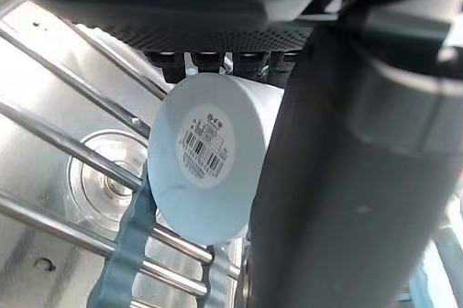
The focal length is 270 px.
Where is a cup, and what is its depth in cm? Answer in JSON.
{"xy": [213, 127], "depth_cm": 9.3}
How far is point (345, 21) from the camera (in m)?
0.048
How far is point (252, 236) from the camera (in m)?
0.070
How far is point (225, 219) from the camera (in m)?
0.087
